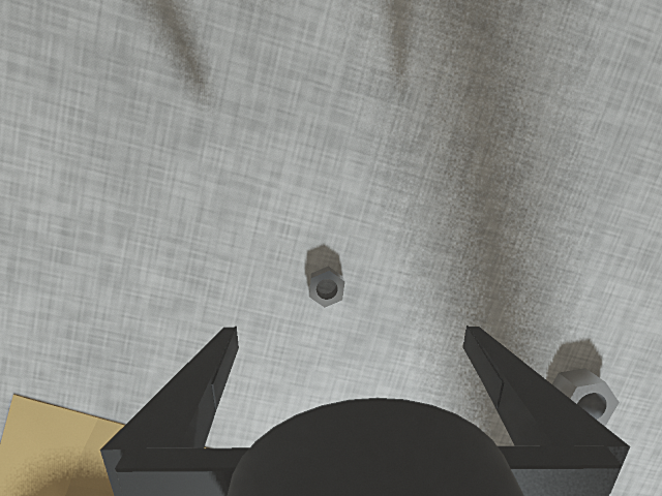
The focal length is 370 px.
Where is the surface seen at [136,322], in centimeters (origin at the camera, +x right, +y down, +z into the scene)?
(-11.4, 4.4, 21.4)

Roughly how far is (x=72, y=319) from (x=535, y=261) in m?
0.276

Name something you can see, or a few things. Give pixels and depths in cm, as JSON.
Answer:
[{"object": "nut", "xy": [585, 384], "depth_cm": 22.6}]

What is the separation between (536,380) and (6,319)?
0.265 metres

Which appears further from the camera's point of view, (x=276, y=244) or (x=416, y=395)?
(x=416, y=395)

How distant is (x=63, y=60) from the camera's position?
184 mm

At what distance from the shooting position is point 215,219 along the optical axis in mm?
205

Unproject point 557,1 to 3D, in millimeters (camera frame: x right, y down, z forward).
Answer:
(120, -131, 195)

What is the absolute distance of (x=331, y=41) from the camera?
191mm

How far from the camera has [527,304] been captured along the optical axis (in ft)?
0.754

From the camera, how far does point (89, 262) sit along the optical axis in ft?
0.673

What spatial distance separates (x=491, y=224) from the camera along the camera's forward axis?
218 millimetres

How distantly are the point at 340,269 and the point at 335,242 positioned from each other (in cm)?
1.7

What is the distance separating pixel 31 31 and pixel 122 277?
13.0 centimetres

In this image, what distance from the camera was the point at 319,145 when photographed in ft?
0.660

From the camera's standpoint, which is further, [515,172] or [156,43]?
[515,172]

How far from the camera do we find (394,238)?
0.705 ft

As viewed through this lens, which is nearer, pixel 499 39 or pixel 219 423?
pixel 499 39
